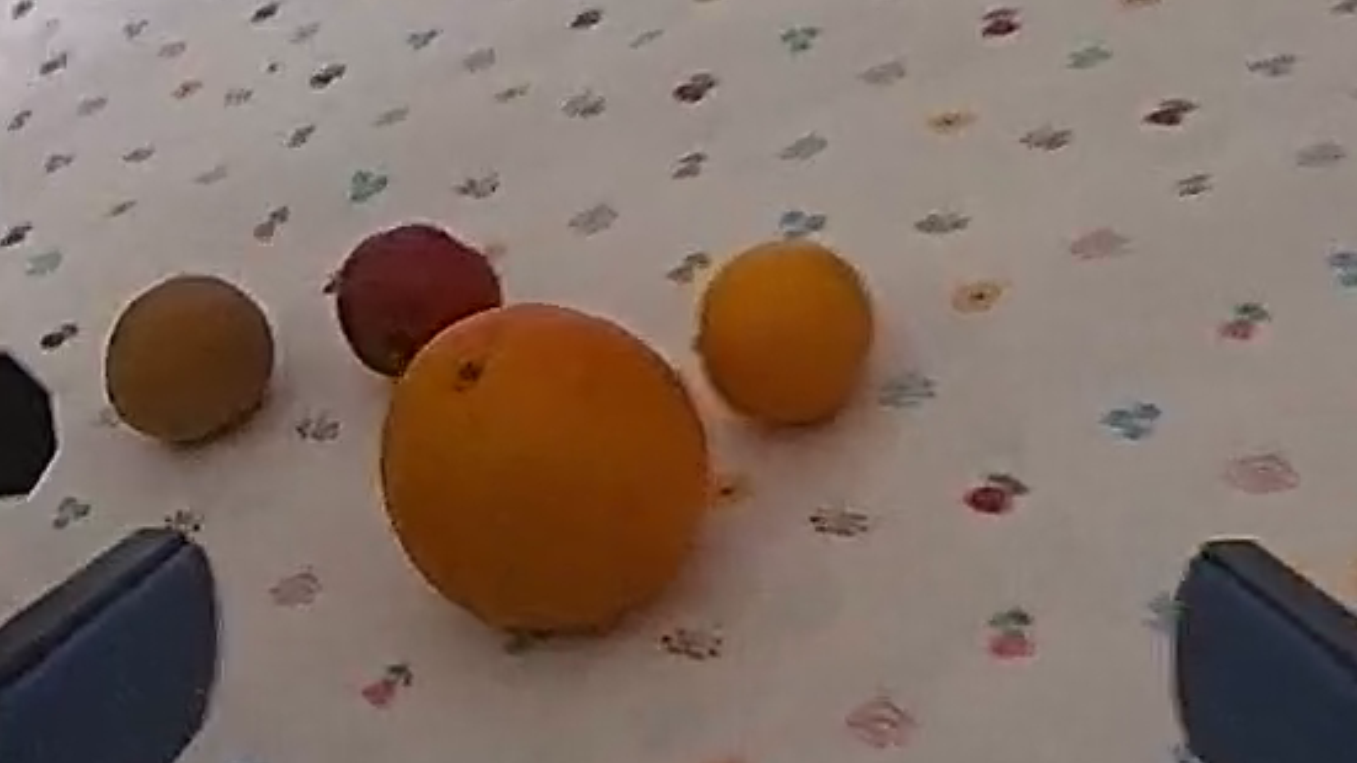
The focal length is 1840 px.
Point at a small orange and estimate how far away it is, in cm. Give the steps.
Position in the image: (547, 466)
Opposite edges: (380, 453), (711, 486)
Size in pixels = sqrt((711 - 380)**2 + (486 - 453)**2) = 333 px
Actual size ~ 4.1 cm
Depth = focal length * actual size / size in pixels = 1840 * 4.1 / 333 = 22.7 cm
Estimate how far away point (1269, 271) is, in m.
0.25
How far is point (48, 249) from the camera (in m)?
0.35
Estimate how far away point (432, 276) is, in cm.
27.3
